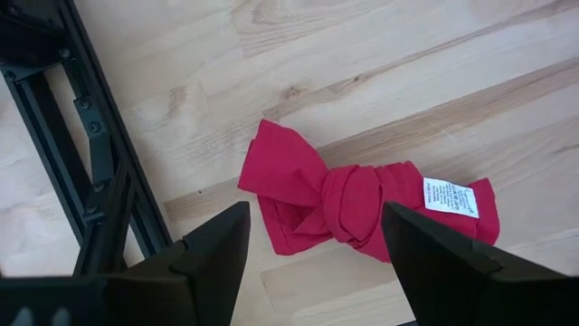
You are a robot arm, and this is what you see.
Query: What forward distance along the gripper's axis separates the fingertips from the red cloth at pixel <320, 203> in inches?
Result: 4.3
Query: How far to the side of the end effector does the red cloth at pixel <320, 203> lie in inches?
Result: 0.5 to the right
